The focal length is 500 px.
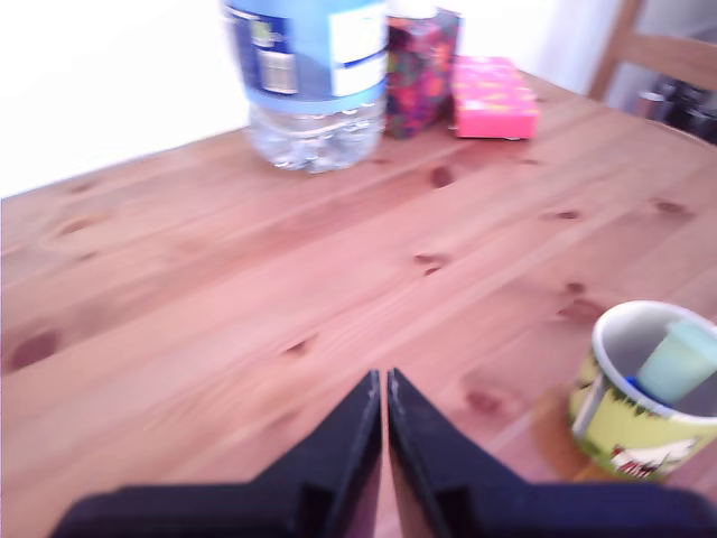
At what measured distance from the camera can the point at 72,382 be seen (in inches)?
14.02

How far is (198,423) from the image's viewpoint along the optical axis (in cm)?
33.4

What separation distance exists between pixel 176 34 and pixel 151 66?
4.2cm

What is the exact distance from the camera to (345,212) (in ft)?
1.666

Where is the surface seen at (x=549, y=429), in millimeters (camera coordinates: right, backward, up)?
(123, -334, -103)

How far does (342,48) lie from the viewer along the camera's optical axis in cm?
46.8

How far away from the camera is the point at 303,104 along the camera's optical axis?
497 millimetres

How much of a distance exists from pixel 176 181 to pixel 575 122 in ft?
1.623

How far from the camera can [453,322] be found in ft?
1.321

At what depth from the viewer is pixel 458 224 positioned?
49.6 centimetres

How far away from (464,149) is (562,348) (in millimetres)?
299

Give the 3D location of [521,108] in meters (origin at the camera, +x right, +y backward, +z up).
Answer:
(0.190, -0.604, 0.197)

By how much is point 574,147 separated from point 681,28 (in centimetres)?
78.9

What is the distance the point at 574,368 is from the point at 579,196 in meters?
0.232

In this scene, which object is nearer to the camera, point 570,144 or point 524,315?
point 524,315

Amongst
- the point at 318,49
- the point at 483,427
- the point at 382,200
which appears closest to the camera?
the point at 483,427

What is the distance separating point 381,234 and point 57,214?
0.318 m

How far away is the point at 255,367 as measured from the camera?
0.368 meters

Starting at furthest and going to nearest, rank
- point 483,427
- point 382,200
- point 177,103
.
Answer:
1. point 177,103
2. point 382,200
3. point 483,427

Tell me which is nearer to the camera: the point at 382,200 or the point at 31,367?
the point at 31,367

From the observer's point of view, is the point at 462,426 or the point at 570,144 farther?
the point at 570,144

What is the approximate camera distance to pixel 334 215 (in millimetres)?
505

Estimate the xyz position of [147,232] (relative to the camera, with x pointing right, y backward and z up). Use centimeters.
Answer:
(-20.3, -48.0, 3.9)
